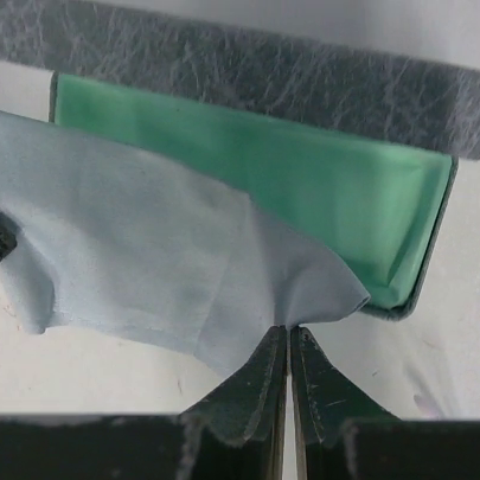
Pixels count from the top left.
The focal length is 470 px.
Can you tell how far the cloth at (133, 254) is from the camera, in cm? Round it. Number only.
15
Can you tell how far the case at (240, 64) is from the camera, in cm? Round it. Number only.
10
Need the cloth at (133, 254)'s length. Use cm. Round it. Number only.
11
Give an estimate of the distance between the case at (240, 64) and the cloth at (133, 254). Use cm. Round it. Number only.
7
